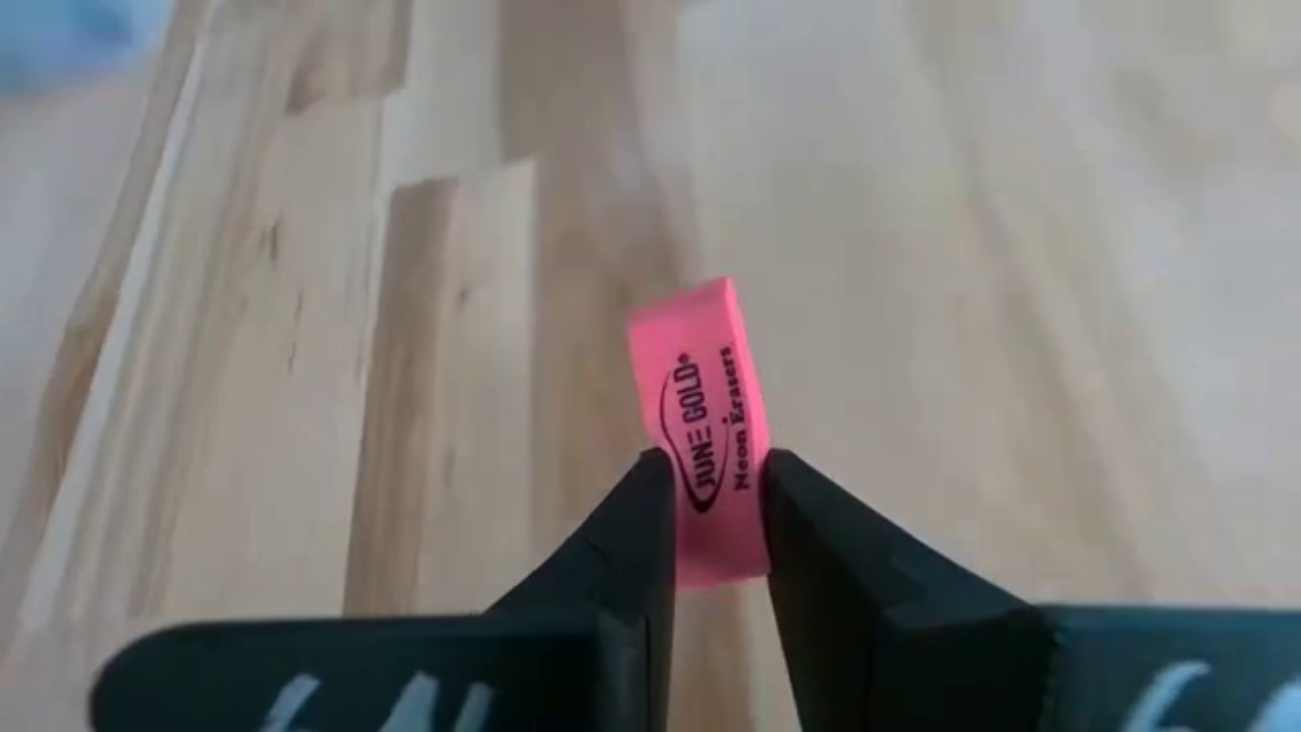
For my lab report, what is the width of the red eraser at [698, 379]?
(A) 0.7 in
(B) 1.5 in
A
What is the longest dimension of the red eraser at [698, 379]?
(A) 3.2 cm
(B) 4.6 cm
B
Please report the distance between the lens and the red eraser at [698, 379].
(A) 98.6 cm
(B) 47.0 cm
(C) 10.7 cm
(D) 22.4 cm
C
